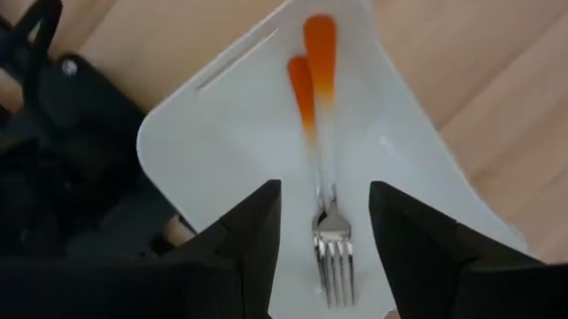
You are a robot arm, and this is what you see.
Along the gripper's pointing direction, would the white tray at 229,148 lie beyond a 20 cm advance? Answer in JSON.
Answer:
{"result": false}
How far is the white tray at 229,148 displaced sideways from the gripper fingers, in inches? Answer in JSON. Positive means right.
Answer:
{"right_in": -2.5}
